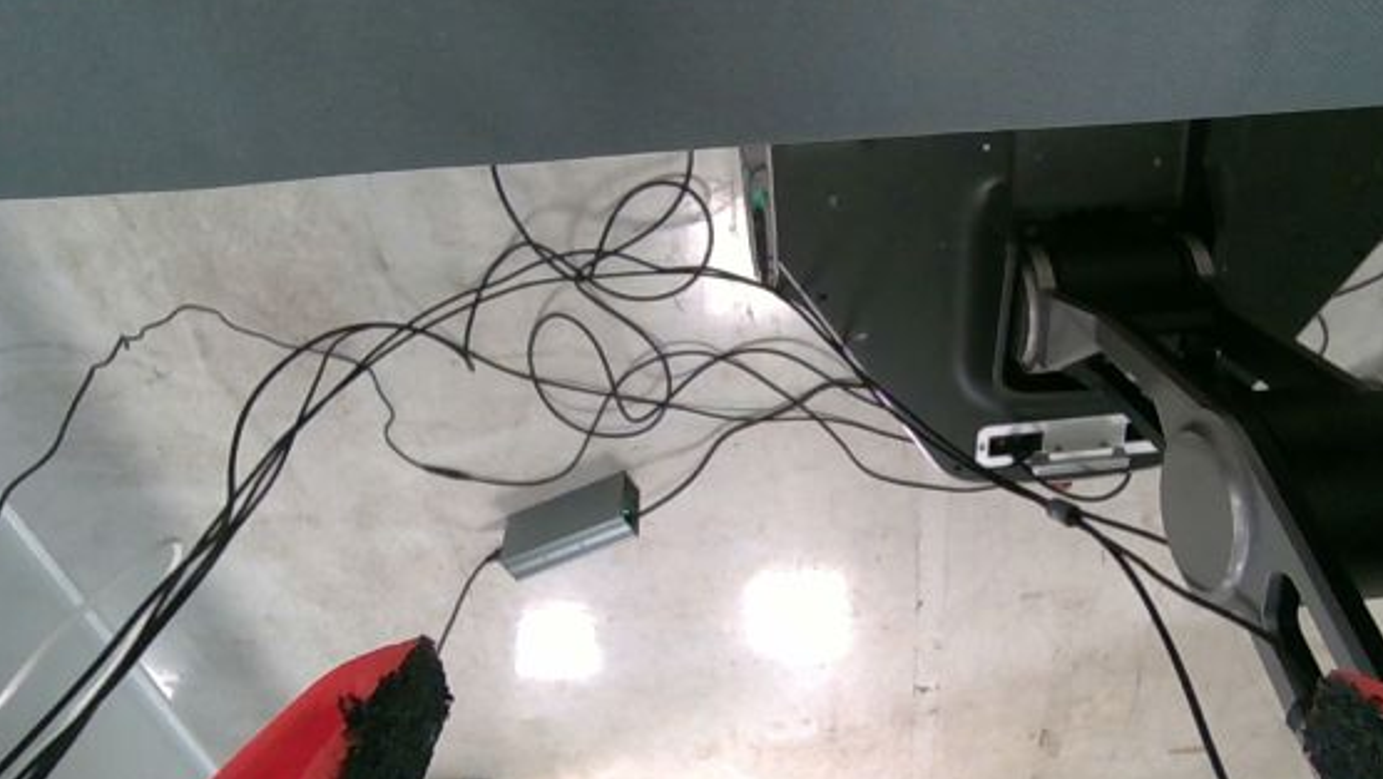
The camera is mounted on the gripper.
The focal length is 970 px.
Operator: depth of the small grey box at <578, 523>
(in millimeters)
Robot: about 1406 millimeters
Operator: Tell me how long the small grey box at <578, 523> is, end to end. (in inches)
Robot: about 8.6 inches
